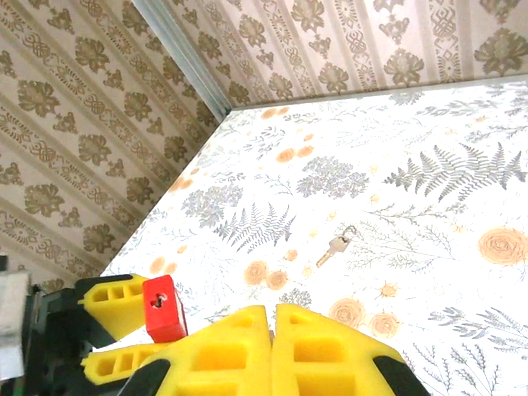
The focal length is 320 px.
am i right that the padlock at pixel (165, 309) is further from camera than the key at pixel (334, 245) No
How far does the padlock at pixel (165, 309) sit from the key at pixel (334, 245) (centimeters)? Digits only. 25.7
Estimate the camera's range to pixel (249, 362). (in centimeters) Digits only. 6.3
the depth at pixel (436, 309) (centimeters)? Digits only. 31.2
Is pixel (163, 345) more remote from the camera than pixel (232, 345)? Yes
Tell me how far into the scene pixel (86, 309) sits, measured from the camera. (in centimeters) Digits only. 22.1
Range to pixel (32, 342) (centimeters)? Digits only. 19.8
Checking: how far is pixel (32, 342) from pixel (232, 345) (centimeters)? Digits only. 19.6
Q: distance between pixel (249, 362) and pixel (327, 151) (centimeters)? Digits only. 51.2
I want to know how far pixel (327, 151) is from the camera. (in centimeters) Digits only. 55.0
